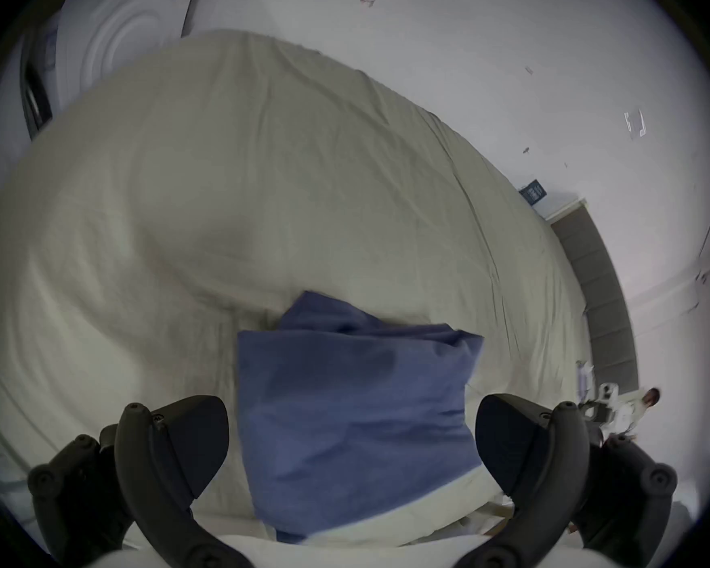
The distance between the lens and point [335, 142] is 12 in.
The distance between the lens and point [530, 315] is 15 in.
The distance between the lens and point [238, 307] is 7 in.
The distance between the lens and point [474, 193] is 18 in.
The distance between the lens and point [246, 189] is 8 in.
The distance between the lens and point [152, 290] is 5 in.
